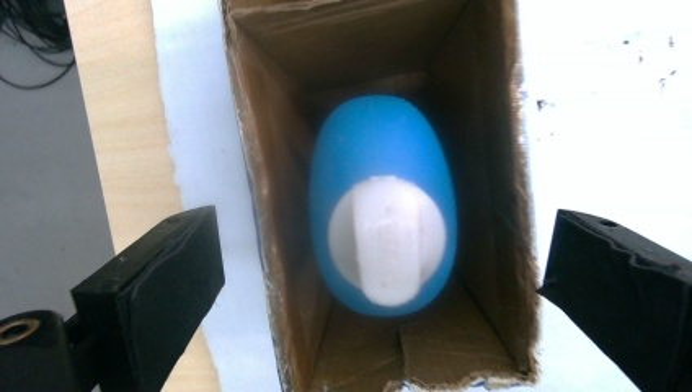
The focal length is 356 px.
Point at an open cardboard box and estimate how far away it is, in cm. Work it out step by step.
Pixel: (269, 196)
Edges: (253, 202), (525, 181)
Size in the image = √((525 − 253)² + (202 − 181)²) = 273 px
True size ≈ 9.8 cm
Depth = focal length × true size ÷ size in the image = 356 × 9.8 ÷ 273 = 12.8 cm
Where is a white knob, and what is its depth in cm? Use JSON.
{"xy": [389, 240], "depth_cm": 9.0}
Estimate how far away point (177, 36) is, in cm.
29.8
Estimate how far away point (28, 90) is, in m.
1.01
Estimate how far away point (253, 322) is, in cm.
31.5
